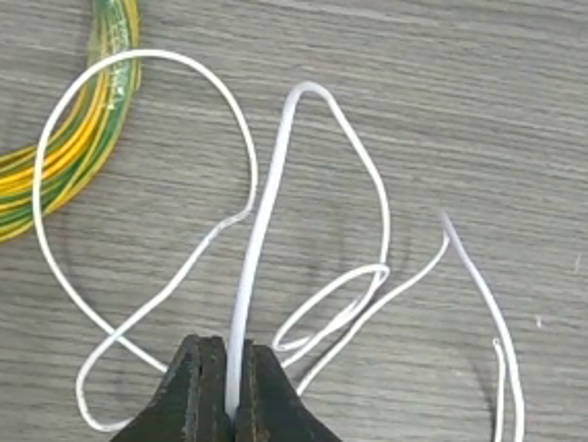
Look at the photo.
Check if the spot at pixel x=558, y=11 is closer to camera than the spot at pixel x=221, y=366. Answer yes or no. no
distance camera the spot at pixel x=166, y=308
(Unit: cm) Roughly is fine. ~23 centimeters
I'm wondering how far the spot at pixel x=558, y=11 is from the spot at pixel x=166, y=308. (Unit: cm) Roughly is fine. ~16 centimeters
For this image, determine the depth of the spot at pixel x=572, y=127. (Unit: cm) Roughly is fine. ~27 centimeters
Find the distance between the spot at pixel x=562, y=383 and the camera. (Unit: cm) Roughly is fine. ~26 centimeters
